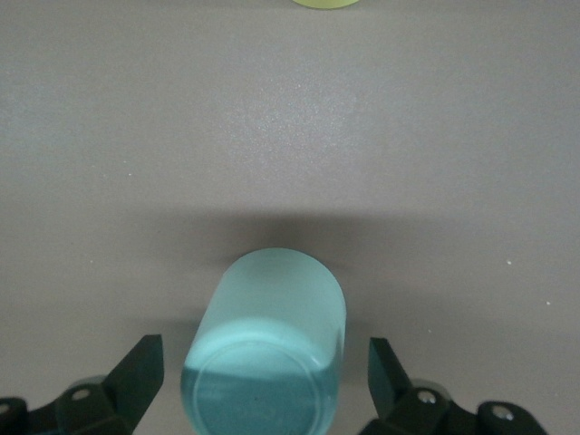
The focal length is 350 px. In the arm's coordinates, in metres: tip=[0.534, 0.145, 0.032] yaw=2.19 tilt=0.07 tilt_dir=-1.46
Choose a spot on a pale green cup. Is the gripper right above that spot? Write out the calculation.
Pale green cup: pixel (267, 348)
Where the gripper would land: (269, 346)
Error right in the image ≈ 0.005 m
Error up in the image ≈ 0.021 m
Image right, in the arm's axes = (cos(yaw), sin(yaw)) = (cos(2.19), sin(2.19)) = (-0.580, 0.814)
Image up, in the arm's axes = (-sin(yaw), cos(yaw)) = (-0.814, -0.580)
Move = error right · image right + error up · image up = 0.005 · (-0.580, 0.814) + 0.021 · (-0.814, -0.580) = (-0.020, -0.008) m
New position = tip + move = (0.534, 0.145) + (-0.020, -0.008) = (0.514, 0.137) m
Distance to move = √((-0.020)² + (-0.008)²) = 0.022 m
Lined up (within 0.02 m)? 0.022 ≥ 0.02, so no
